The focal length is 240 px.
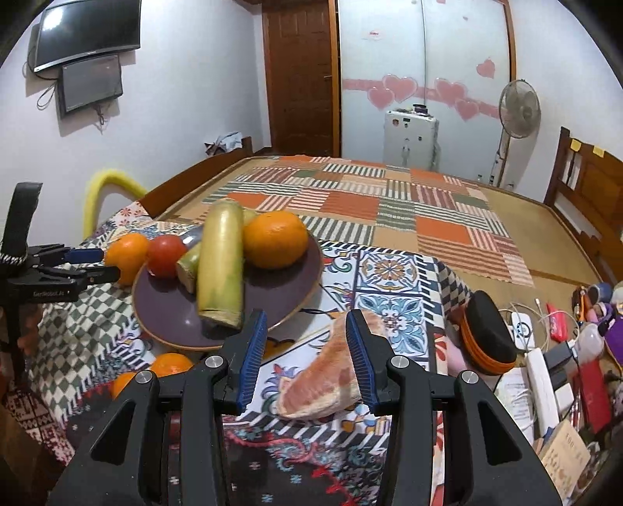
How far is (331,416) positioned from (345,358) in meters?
0.041

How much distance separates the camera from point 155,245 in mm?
204

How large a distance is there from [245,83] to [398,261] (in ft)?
8.719

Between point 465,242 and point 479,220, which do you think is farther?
point 479,220

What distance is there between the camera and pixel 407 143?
1.398 meters

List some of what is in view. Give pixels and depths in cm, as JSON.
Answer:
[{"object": "pink grapefruit wedge", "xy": [323, 383], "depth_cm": 13.5}]

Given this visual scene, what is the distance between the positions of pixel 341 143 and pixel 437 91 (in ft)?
3.199

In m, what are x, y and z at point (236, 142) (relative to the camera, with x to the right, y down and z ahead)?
(-0.561, -0.959, 1.769)

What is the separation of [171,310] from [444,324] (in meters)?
0.246

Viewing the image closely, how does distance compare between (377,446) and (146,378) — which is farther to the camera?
(377,446)

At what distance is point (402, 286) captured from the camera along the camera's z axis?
22.1 centimetres

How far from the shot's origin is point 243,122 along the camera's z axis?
7.176 feet

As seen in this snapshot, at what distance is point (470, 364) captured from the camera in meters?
0.270

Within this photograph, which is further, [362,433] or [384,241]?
[384,241]

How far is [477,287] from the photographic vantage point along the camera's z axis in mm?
453

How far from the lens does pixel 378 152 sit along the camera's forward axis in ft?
6.049

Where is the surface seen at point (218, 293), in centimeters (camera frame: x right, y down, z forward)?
(-6.1, 2.5, 16.3)

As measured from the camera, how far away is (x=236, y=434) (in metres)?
0.121
